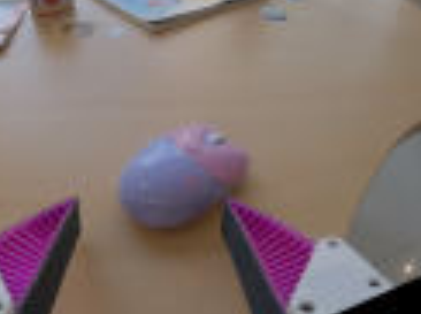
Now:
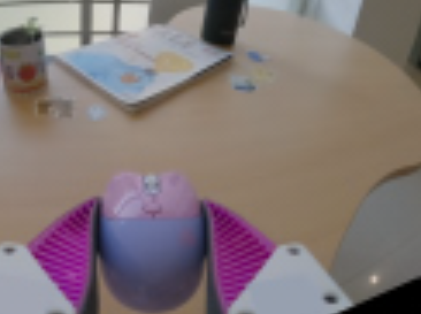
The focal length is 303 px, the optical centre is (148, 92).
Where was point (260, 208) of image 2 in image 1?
[277, 126]
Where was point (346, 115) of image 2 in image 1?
[385, 55]
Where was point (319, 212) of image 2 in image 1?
[346, 140]
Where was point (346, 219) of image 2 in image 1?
[378, 153]
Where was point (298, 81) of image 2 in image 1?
[336, 19]
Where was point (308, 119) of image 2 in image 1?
[343, 51]
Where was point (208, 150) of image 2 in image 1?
[227, 66]
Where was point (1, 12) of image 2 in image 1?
out of view
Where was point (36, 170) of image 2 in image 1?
[46, 78]
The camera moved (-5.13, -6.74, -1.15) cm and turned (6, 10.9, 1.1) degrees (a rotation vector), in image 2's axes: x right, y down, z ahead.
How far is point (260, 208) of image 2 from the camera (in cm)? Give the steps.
Same point in image 1: (277, 126)
Lens distortion: too large to triangulate
Depth by eye: about 29.9 cm
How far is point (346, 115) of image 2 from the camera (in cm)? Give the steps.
Same point in image 1: (385, 55)
Lens distortion: too large to triangulate
Depth by eye: about 47.6 cm
